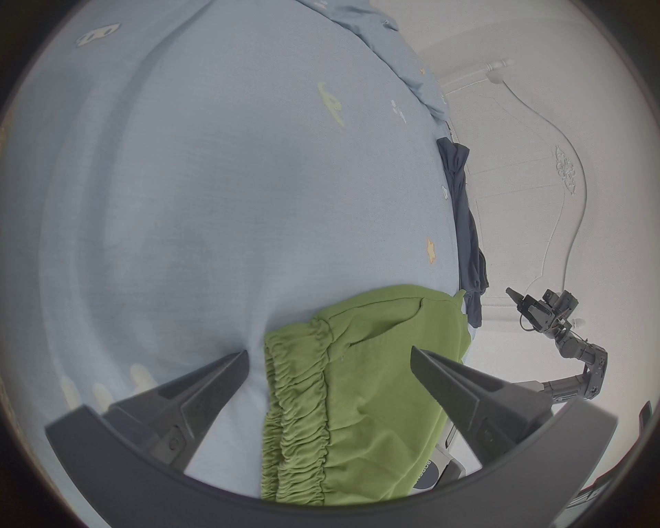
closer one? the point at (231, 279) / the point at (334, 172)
point at (231, 279)
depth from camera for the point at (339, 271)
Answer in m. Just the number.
0.114
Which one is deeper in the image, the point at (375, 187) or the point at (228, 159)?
point at (375, 187)
